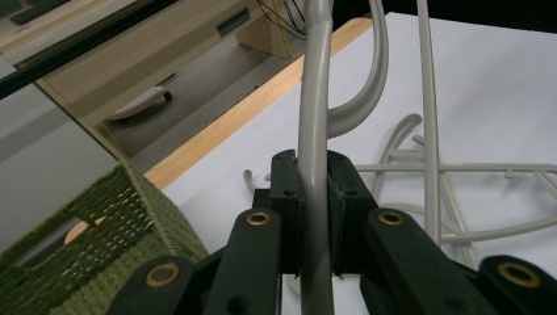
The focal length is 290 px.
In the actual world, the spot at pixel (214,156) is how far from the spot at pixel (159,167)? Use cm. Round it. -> 13 cm
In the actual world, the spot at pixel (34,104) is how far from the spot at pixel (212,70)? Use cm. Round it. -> 112 cm
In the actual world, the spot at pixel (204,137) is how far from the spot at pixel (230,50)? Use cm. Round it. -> 177 cm
